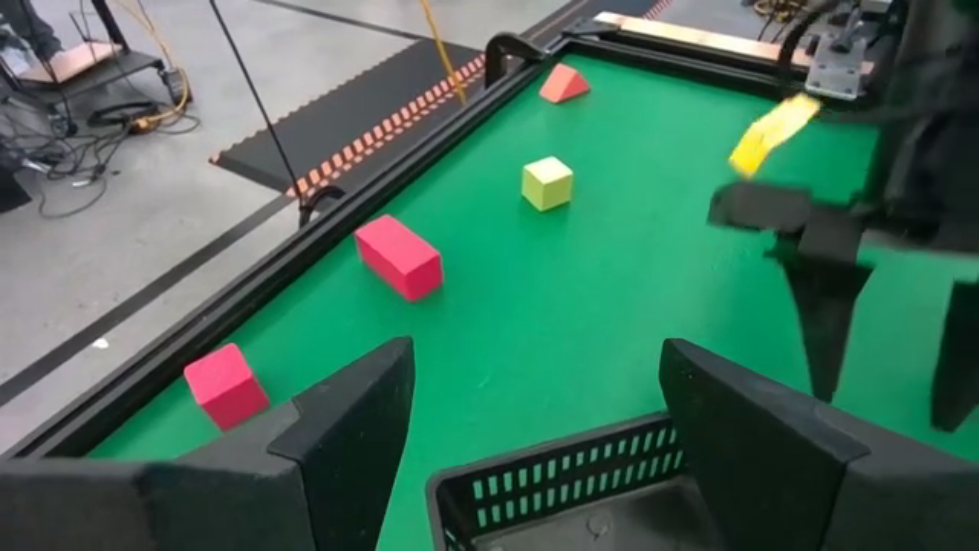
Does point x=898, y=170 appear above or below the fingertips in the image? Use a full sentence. Point x=898, y=170 appears above the fingertips in the image.
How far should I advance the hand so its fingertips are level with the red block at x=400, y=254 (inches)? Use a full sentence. Ignoring sideways offset, the red block at x=400, y=254 is ahead of the fingertips along the approach axis by 9.1 in.
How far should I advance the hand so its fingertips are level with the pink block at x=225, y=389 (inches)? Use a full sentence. Ignoring sideways offset, the pink block at x=225, y=389 is ahead of the fingertips along the approach axis by 5.4 in.
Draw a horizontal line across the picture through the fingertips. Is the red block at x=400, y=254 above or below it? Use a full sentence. The red block at x=400, y=254 appears above the fingertips in the picture.
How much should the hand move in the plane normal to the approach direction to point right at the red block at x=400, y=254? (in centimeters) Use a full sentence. Aligning the claw with the red block at x=400, y=254 in the gripper's frame takes 7.6 cm left and 4.5 cm down.
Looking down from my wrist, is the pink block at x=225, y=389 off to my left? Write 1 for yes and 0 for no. 1
